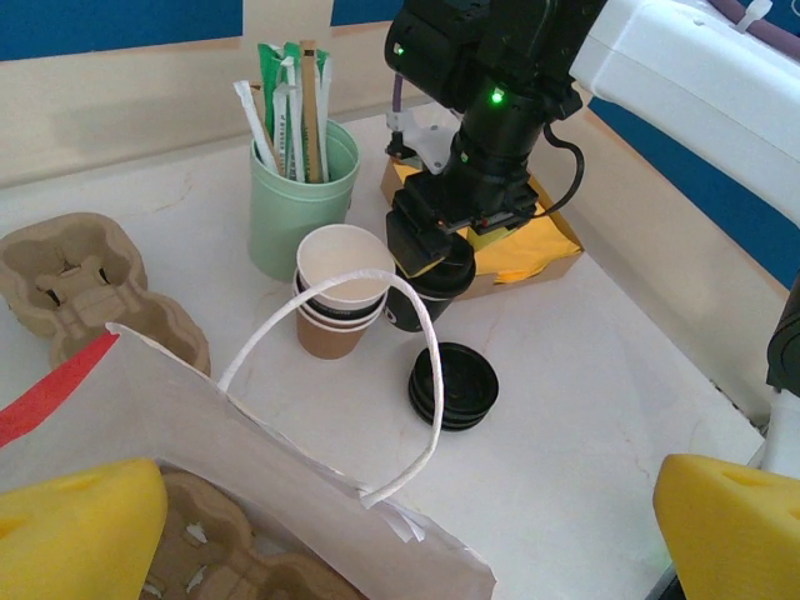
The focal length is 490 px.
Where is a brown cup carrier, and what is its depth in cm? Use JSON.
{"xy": [73, 278], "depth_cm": 46.2}
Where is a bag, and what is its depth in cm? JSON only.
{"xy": [165, 419], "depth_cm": 30.8}
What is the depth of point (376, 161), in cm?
72.6
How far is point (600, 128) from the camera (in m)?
0.719
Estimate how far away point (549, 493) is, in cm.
51.0
